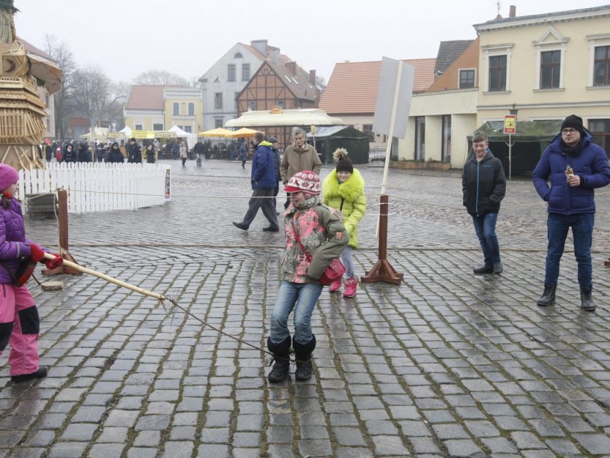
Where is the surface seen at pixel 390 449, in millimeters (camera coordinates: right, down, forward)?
(470, 1209, 3978)

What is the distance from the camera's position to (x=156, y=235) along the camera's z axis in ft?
40.1

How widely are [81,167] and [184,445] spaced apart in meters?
13.1

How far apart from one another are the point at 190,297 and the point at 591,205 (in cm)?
415

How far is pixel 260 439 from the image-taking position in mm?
4079

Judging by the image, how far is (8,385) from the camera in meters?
4.86

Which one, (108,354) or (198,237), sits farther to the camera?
(198,237)

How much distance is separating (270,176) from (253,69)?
6765cm

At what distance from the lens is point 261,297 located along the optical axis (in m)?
7.66

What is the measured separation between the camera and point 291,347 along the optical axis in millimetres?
5636

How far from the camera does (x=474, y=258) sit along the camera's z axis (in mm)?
10182

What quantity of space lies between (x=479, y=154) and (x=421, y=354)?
409 centimetres

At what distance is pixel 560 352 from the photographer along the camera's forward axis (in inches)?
226

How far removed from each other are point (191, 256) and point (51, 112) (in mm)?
71900

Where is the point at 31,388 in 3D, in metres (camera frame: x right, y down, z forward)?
(-1.82, 1.07, 4.81)

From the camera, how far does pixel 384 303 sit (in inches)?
291

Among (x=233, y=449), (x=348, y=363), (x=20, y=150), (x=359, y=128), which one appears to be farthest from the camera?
(x=359, y=128)

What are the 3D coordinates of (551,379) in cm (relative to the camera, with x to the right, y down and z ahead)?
(173, 105, 509)

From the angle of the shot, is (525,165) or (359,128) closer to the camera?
(525,165)

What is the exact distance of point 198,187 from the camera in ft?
80.3

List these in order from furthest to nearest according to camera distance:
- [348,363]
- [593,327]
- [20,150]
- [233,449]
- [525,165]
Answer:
1. [525,165]
2. [20,150]
3. [593,327]
4. [348,363]
5. [233,449]

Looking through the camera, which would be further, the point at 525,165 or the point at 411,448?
the point at 525,165

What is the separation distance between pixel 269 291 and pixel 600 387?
3874 millimetres
